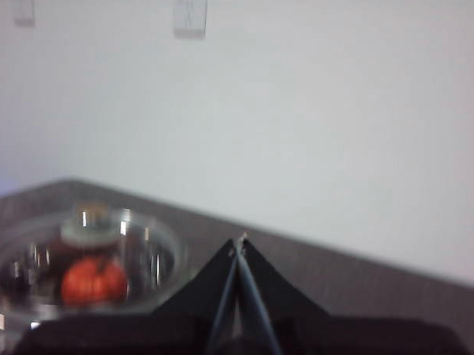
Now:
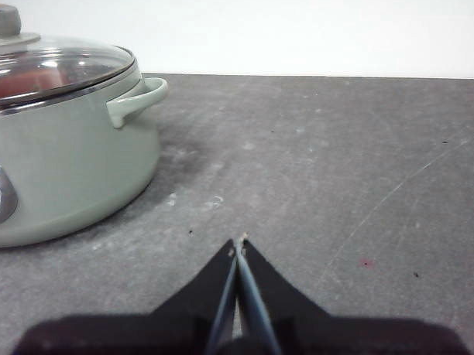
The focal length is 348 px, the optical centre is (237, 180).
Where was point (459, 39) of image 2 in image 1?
[456, 248]
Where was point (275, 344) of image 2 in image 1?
on the gripper
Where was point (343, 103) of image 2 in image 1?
[348, 287]
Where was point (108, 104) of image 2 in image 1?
hidden
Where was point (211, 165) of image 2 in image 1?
hidden
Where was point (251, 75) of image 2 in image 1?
[272, 230]
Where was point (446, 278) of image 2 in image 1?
out of view
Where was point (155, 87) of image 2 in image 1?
hidden
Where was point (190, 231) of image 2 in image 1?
out of view
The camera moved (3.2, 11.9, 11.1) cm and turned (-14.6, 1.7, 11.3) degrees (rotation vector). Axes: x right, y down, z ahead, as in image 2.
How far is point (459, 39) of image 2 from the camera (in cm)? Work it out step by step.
Same point in image 1: (456, 248)
Lens distortion: small
Without the rotation = (456, 248) rotated by (14.6, -1.7, -11.3) degrees = (442, 116)
Disparity in y = 116 - 39 = 77 px
Pixels from centre = 116 - 180 = -64 px
Depth = (focal length * move down - pixels from centre * move ahead) / disparity = (348 * 11.9 - (-64) * 11.1) / 77 = (4141.2 - (-710.4)) / 77 = 4851.6 / 77 = 63.0 cm
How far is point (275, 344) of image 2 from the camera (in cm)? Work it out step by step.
Same point in image 1: it moves with the camera, so can't triangulate
Depth by eye ≈ 7.2 cm
